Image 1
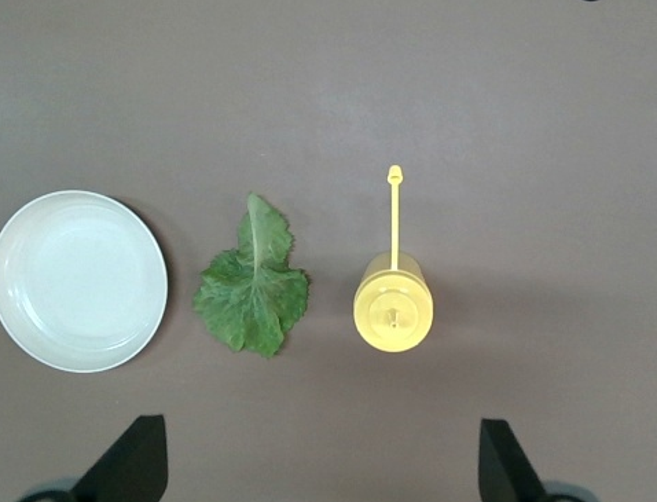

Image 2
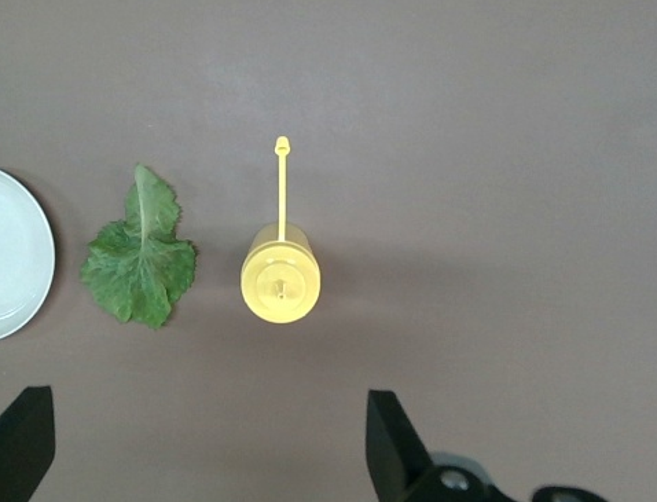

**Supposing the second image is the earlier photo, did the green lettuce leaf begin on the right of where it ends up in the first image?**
No

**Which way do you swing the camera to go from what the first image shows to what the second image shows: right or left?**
Right

